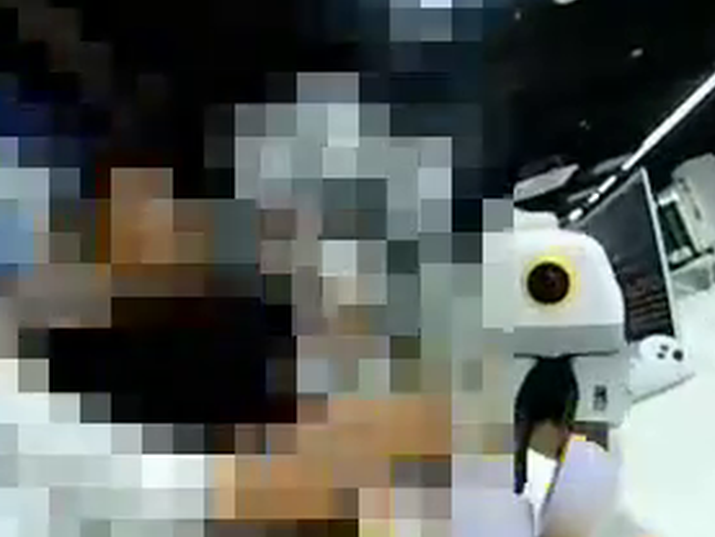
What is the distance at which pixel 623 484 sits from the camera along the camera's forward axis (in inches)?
13.12

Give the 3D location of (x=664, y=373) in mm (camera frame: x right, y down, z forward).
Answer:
(338, 116, 529)

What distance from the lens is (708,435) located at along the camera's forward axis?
33.6cm

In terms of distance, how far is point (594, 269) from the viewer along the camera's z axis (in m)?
0.251

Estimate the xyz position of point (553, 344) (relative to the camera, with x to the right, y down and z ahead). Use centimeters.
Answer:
(9.7, 3.8, 25.7)

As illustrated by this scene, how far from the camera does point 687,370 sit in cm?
52.6

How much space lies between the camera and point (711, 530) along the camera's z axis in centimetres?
20.7

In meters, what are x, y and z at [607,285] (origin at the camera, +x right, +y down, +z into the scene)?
(0.123, 0.007, 0.249)

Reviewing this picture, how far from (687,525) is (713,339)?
552 mm

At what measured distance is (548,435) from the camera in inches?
10.72

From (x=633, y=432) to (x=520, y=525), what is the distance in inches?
16.80

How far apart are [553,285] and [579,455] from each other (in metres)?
0.173

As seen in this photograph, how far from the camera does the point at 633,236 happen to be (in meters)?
0.685

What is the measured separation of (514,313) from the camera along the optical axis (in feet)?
0.857

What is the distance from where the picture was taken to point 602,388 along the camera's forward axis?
0.786 ft

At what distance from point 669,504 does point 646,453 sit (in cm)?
12.0
